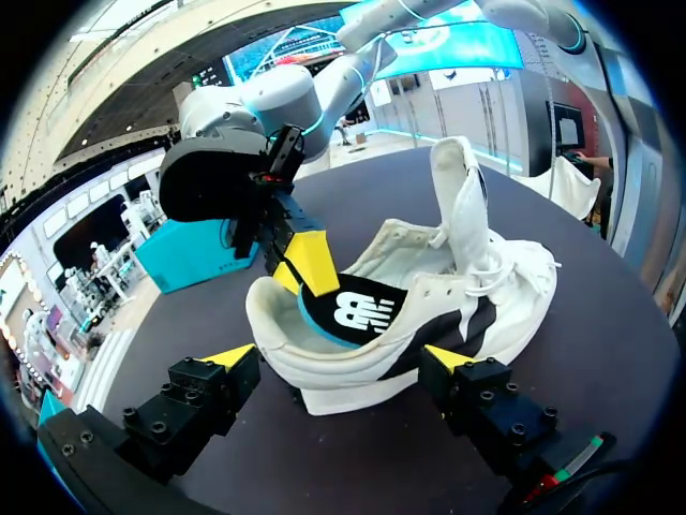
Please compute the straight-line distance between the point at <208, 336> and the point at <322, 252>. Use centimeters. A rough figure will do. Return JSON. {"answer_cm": 27}
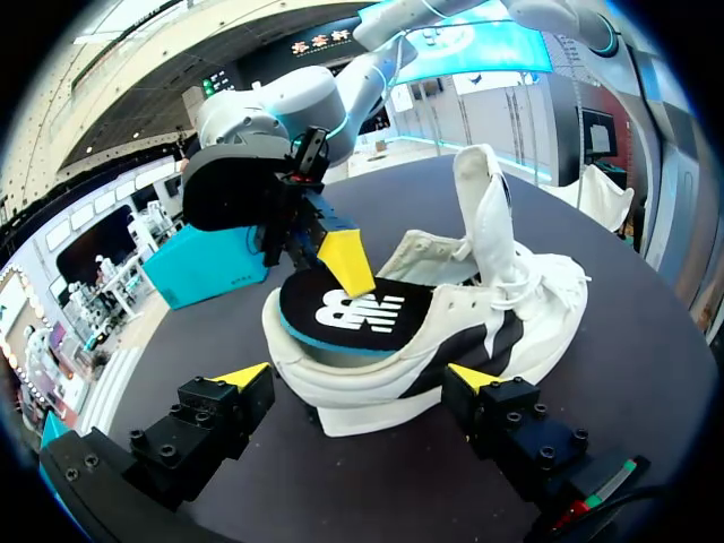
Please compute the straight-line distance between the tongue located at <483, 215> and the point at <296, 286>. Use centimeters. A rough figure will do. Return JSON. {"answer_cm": 10}
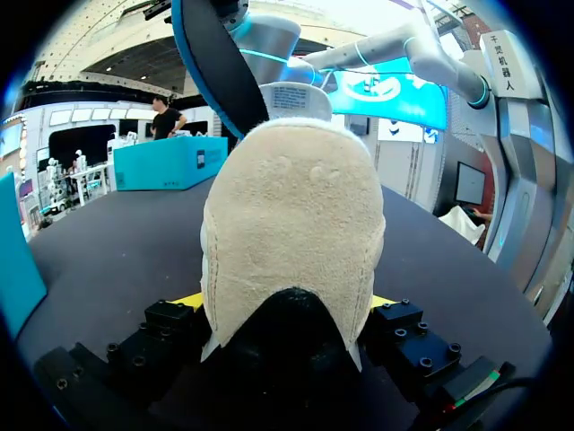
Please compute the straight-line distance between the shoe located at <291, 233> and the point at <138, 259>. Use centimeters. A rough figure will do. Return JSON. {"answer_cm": 20}
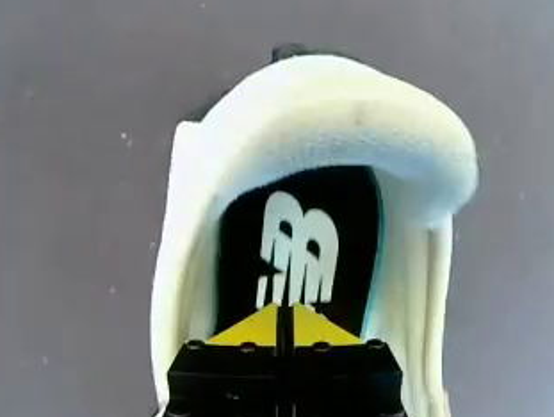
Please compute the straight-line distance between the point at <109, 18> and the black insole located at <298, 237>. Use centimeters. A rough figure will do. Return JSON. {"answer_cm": 13}
